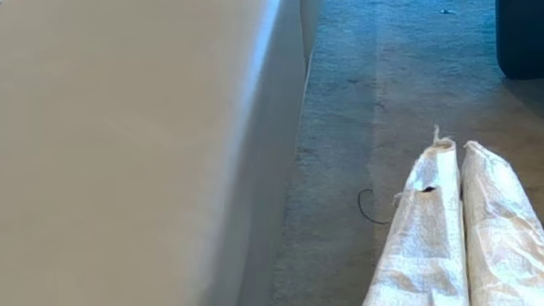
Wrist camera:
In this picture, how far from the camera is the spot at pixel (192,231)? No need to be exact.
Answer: Around 464 millimetres.
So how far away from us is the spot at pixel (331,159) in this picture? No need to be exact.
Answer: Looks like 1183 millimetres.
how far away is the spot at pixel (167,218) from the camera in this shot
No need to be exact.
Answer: Looks like 473 millimetres.
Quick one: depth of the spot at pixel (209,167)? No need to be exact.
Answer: 518 millimetres.
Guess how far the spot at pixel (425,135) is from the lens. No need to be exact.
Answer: Close to 1197 millimetres.
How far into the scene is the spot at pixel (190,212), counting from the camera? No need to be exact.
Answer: About 479 millimetres from the camera.
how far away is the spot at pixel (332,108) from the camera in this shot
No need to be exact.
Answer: Approximately 1315 millimetres.
